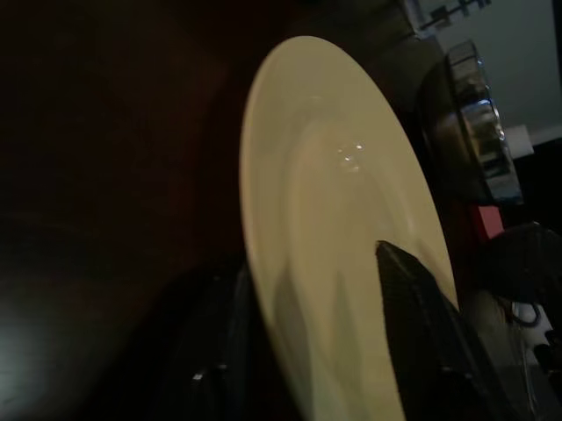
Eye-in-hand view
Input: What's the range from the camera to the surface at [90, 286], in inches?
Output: roughly 3.2 in
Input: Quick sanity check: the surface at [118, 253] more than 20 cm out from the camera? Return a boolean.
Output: false
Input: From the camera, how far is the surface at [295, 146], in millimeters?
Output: roughly 155 mm
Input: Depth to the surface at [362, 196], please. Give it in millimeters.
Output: roughly 204 mm
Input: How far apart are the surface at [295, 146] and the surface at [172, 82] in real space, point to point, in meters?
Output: roughly 0.058 m
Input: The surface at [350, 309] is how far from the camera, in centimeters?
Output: roughly 15.6 cm
